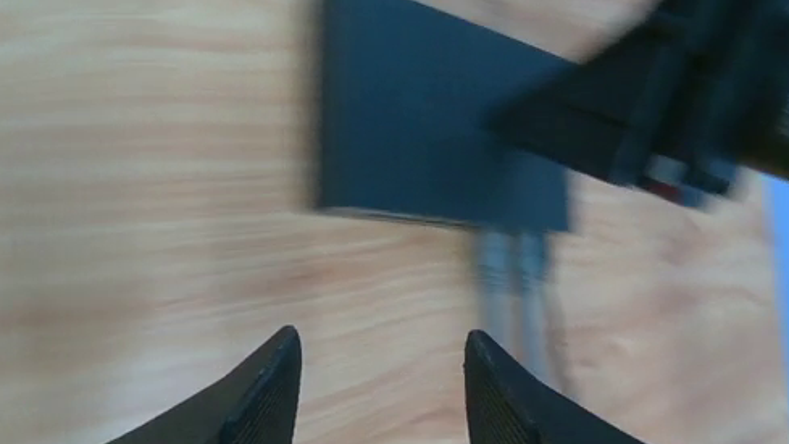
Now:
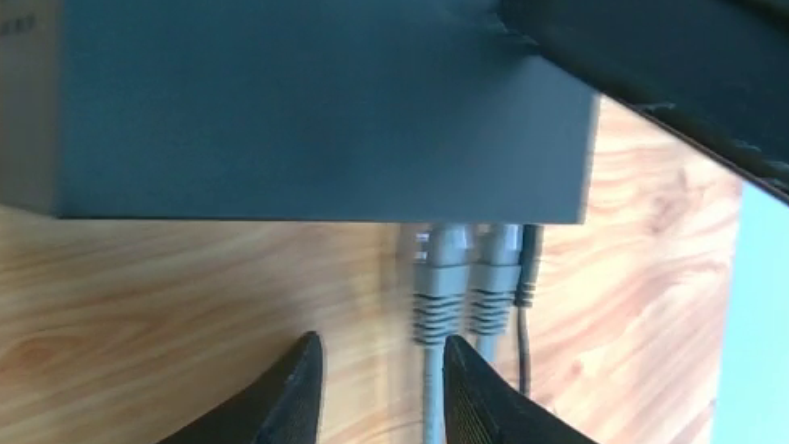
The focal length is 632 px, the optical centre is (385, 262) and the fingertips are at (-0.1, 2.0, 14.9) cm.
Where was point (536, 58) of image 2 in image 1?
[522, 149]
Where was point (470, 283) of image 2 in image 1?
[509, 264]
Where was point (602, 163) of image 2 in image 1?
[601, 210]
